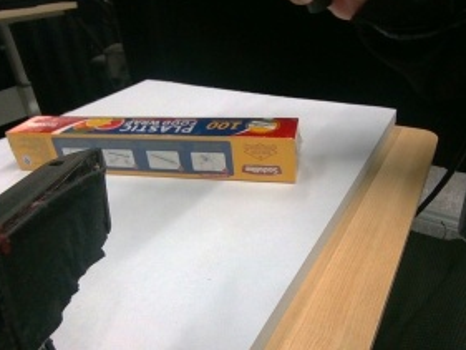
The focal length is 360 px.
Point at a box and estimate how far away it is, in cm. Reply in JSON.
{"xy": [228, 148], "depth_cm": 37.2}
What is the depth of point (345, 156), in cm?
41.9
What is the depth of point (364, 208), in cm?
35.3
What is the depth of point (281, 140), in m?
0.35
